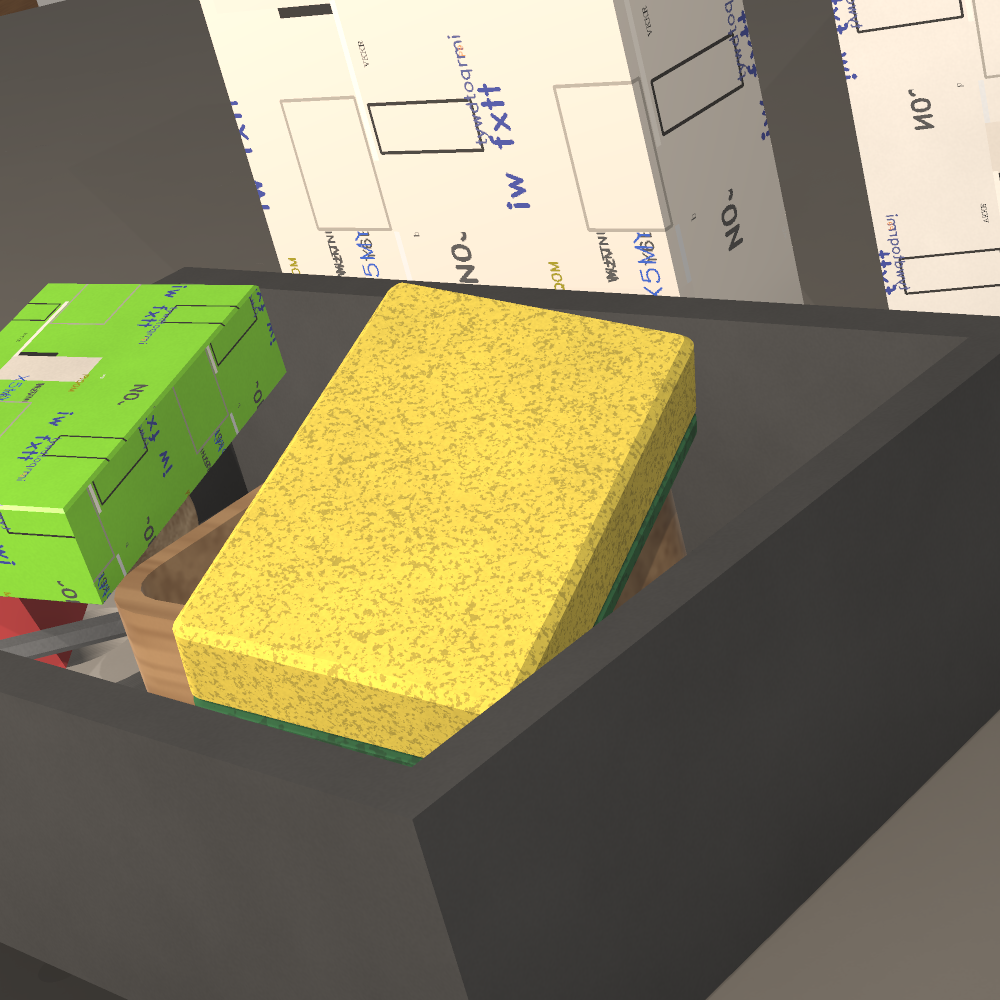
Prompt: the depth at the sponge at pixel x=441, y=521? Roughly is fine. Don't use digits.
Response: Forty-four centimetres

Prompt: Can you tell me which is farther away, point x=428, y=638 or the box at pixel x=117, y=422?
Response: The box at pixel x=117, y=422

Prompt: Quick one: depth of point x=115, y=233? Roughly is fine. Don't use digits.
Response: One hundred five centimetres

